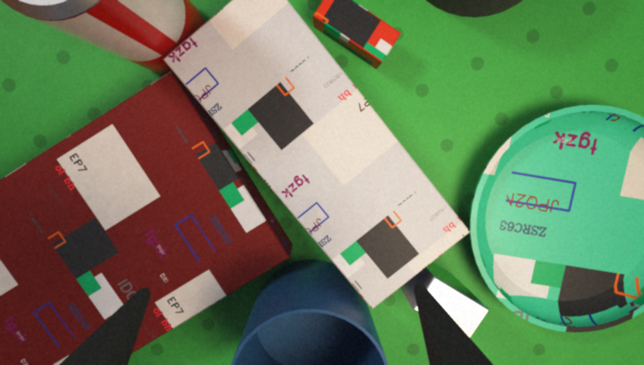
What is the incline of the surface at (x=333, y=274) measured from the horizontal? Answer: 90°
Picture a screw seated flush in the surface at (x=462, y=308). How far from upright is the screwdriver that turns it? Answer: 0°
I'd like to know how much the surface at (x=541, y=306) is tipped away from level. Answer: 37°
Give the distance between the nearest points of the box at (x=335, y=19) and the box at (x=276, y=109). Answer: 0.01 m
